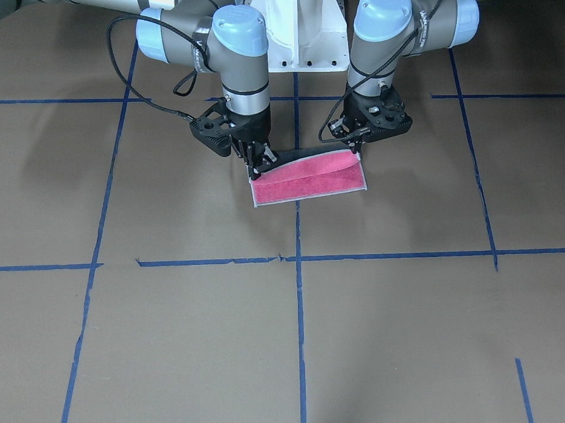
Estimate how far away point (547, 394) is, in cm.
75.0
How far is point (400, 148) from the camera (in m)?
0.955
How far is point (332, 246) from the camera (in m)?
0.844
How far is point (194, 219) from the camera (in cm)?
85.8
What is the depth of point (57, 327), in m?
0.762
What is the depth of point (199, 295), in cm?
79.7
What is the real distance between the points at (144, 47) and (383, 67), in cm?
36.1
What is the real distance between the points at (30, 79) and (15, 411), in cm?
72.7
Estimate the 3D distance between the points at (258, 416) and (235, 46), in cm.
60.1
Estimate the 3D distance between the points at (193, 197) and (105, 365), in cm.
35.3
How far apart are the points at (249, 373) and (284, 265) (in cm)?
20.6
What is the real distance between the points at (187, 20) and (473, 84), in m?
0.712
